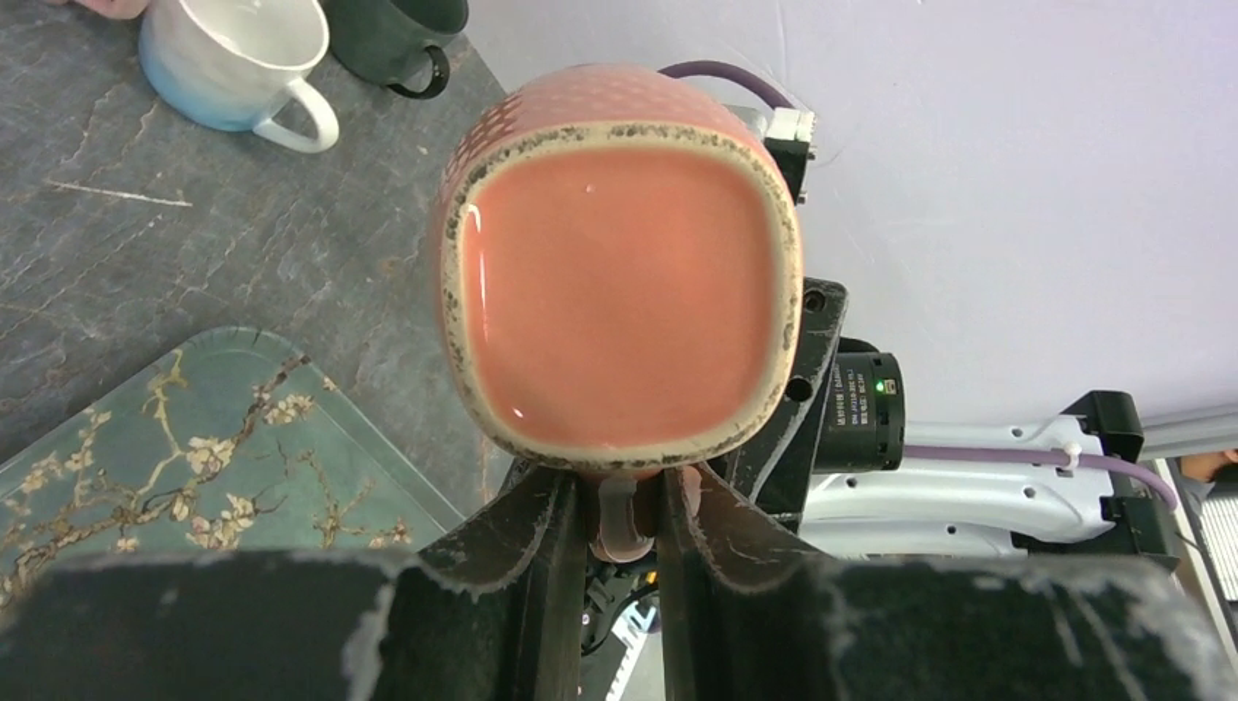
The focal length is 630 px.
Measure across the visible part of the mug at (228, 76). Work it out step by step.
Physical size ~ 10.1 cm
Edges: (146, 76), (304, 76)
Apparent size = 304 - 146 = 158 px
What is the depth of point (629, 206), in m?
0.088
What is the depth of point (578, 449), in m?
0.100
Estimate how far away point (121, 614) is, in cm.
3.2
